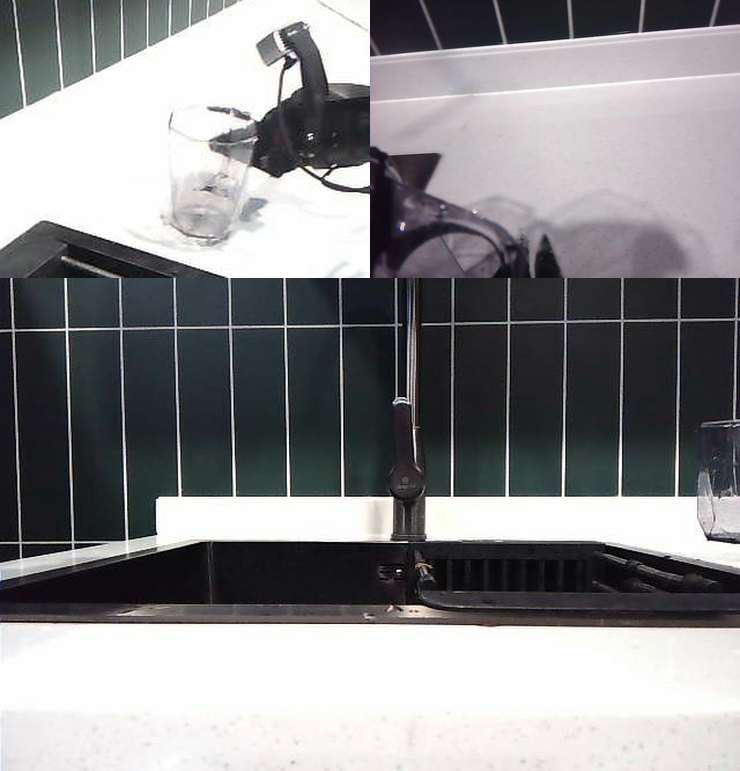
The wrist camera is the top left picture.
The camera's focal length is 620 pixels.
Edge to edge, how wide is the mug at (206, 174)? Around 0.070 m.
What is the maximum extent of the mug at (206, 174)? Around 0.124 m.
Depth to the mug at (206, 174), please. Around 0.542 m.
